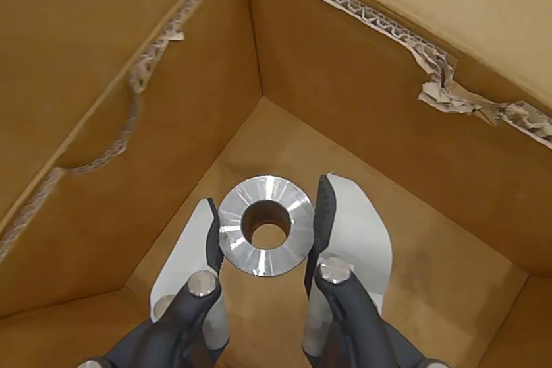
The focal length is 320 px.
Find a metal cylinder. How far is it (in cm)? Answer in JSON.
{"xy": [295, 210], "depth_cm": 11.7}
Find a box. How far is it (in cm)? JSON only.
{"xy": [473, 31], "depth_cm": 13.5}
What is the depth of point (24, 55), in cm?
10.0
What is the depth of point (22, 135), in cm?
11.7
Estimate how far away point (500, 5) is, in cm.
13.3
